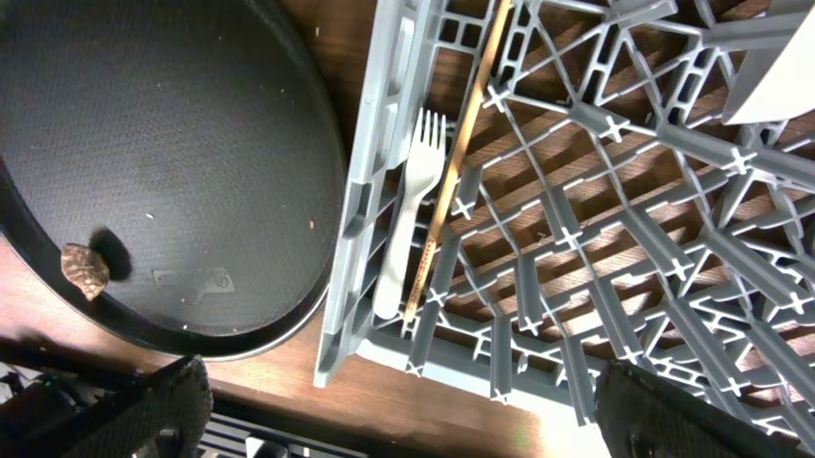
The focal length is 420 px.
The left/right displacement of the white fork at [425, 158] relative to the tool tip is 1.3cm to the right.
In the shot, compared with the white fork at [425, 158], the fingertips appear lower.
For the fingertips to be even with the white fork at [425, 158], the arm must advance 19.1cm.
